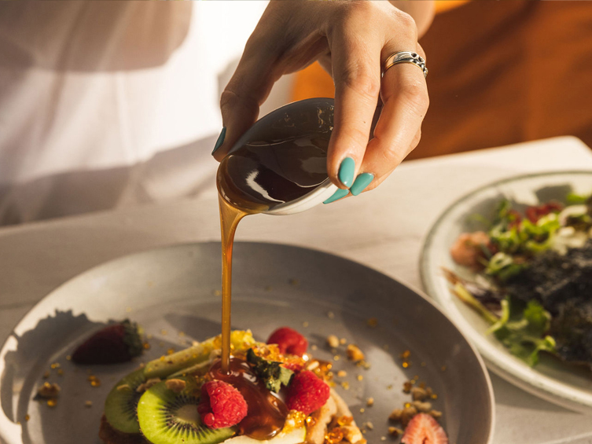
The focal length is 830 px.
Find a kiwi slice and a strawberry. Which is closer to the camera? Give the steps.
Kiwi slice: pixel (176, 420), depth: about 38.7 cm
Strawberry: pixel (111, 345), depth: about 43.2 cm
Compare the depths: 38.7 < 43.2
Closer to the camera: kiwi slice
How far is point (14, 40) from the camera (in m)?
0.583
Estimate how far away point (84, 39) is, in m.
0.606
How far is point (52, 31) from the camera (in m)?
0.590
